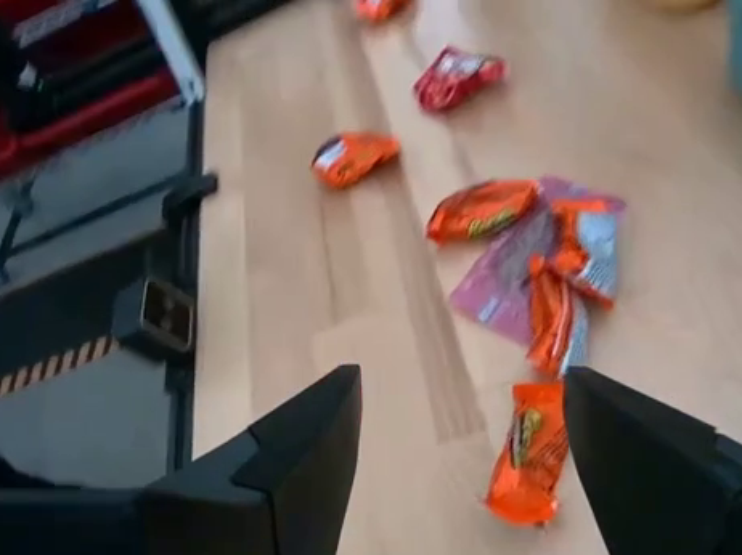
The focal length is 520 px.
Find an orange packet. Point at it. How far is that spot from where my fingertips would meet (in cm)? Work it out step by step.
Where the fingertips would meet: at (467, 381), depth ≈ 10.9 cm
Orange packet: at (530, 464), depth ≈ 23.8 cm
Forward = object depth − fingertip depth = 23.8 − 10.9 = 12.9 cm
Right of the fingertips ≈ 4.2 cm
Down from the fingertips ≈ 6.0 cm
Total distance = √(forward² + right² + down²) = √(12.9² + 4.2² + 6.0²) = 14.8 cm
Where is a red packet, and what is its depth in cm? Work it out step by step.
Pixel: (463, 71)
Edges: (416, 97), (487, 56)
Apparent size = √((487 − 416)² + (97 − 56)²) = 82 px
True size ≈ 6.4 cm
Depth = focal length × true size / apparent size = 520 × 6.4 / 82 = 40.6 cm
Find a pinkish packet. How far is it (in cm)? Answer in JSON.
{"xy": [490, 294], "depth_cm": 31.5}
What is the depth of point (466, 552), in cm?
25.0
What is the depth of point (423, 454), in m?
0.282
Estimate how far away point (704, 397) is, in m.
0.251
